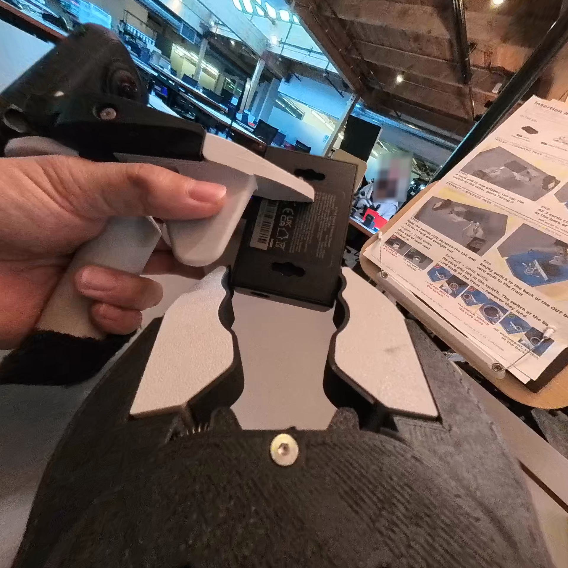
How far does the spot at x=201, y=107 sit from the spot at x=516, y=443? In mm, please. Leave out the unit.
3822

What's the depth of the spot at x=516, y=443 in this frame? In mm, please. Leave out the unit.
390

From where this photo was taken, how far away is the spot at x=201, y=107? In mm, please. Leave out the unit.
2960

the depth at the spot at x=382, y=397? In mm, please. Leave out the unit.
64

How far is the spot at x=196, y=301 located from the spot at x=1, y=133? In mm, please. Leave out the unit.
117

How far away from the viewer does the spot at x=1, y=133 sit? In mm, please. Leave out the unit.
106

